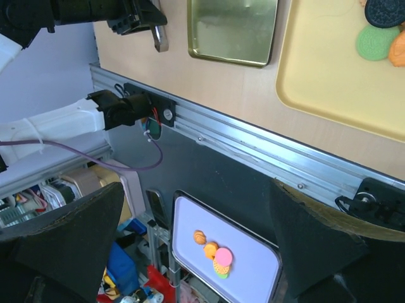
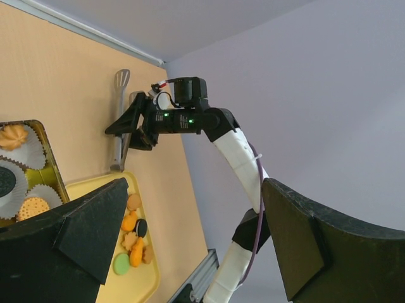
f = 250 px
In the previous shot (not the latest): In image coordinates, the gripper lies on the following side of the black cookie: left.
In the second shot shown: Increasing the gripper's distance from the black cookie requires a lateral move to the right.
